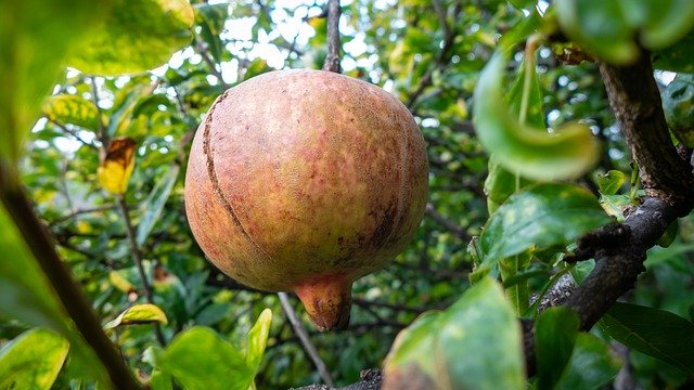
**How wide must the gripper open to fit around the green leaf at (540, 220)?**
0.8 inches

**Is the ripe pomegranate fruit at (305, 184) more than 3 inches in width?
[A] Yes
[B] No**
[A]

**I'm about to grab the yellow leaf at (117, 165). How wide is it?**
0.7 inches

**between the ripe pomegranate fruit at (305, 184) and the green leaf at (540, 220) which is further from camera
[A] the ripe pomegranate fruit
[B] the green leaf**
[A]

